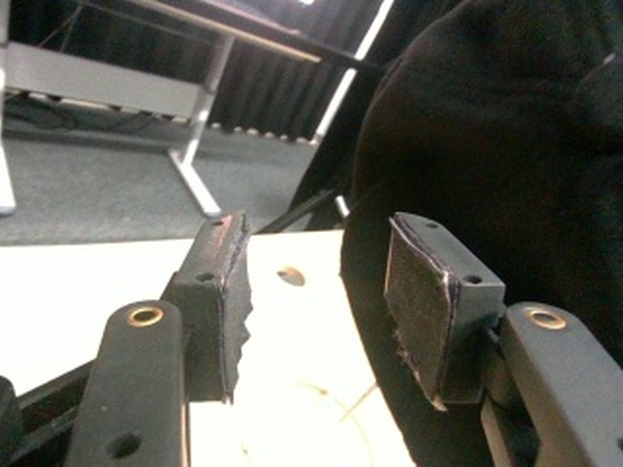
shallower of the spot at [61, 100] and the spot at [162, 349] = the spot at [162, 349]
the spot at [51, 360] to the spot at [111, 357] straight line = 33.8 cm
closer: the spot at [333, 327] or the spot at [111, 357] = the spot at [111, 357]
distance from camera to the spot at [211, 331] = 7.4 cm
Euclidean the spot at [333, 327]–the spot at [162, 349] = 50.0 cm
